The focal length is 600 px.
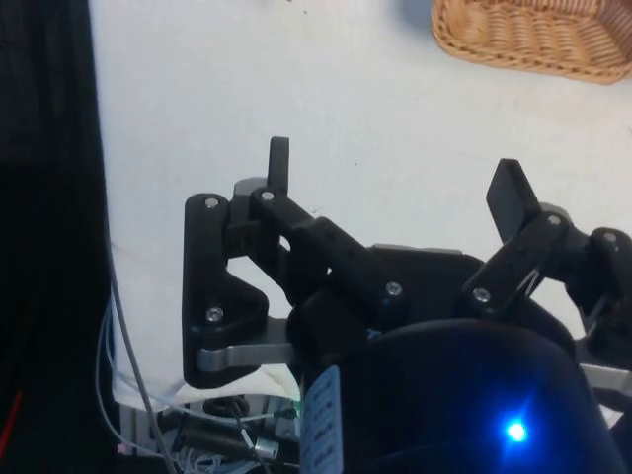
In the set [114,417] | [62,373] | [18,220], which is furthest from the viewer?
[18,220]

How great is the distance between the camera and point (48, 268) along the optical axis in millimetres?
1335

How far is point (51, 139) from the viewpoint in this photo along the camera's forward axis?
4.574 ft

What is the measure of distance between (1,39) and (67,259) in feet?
1.667

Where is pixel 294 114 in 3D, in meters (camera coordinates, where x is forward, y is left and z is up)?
(0.599, 0.023, 0.133)

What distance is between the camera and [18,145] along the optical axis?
60.04 inches

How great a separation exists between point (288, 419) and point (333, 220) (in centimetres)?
38.6

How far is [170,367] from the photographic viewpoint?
2.835ft

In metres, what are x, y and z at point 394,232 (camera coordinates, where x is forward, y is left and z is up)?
(0.707, -0.090, 0.018)

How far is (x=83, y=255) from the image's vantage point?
138.1 cm

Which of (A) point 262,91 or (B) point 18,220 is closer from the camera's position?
(A) point 262,91

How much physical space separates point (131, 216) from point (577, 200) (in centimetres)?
50.3

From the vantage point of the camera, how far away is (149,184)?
0.649 m

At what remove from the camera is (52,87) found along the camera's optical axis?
123.2 cm

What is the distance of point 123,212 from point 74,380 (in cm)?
57.8

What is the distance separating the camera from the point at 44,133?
1.453 meters

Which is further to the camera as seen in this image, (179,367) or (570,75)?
(179,367)

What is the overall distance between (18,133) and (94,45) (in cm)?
110.3

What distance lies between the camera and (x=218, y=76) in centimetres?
57.0

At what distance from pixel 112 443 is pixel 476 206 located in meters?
0.750

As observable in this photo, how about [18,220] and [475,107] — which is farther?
[18,220]

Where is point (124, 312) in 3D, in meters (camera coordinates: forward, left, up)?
(0.785, 0.251, -0.085)

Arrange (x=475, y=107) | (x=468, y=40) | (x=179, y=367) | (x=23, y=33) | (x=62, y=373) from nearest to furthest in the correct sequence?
(x=468, y=40), (x=475, y=107), (x=179, y=367), (x=62, y=373), (x=23, y=33)
